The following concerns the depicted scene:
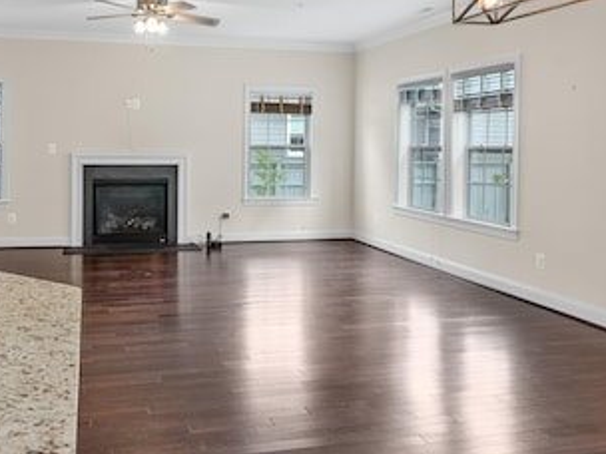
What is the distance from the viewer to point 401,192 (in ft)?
25.1

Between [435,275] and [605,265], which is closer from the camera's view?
[605,265]

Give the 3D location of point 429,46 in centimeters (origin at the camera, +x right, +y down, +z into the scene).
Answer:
(134, -196, 680)

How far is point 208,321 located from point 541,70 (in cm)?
340

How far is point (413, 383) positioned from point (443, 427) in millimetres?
545

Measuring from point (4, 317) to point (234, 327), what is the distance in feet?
11.0

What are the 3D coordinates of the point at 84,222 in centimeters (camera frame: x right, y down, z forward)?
(-271, -6, 755)

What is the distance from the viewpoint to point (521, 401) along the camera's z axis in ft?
11.7

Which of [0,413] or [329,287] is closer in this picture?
[0,413]

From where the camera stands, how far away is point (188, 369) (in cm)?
373

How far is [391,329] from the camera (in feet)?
15.5

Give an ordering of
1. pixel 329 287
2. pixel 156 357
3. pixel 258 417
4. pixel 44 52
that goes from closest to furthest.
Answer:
pixel 258 417
pixel 156 357
pixel 329 287
pixel 44 52

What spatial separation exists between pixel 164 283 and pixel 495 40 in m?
3.79

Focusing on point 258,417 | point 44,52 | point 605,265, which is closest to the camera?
point 258,417

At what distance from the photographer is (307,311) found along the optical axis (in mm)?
5121

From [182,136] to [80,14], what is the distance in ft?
6.99

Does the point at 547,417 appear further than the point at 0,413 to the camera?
Yes

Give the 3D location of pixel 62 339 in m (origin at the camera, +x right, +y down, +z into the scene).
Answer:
(-0.46, 0.21, 1.18)

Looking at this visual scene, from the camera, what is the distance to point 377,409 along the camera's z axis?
3.34 metres

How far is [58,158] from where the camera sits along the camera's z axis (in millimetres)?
7359

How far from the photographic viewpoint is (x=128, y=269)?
253 inches

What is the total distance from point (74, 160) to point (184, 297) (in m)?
3.04

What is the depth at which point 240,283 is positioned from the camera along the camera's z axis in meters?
5.97
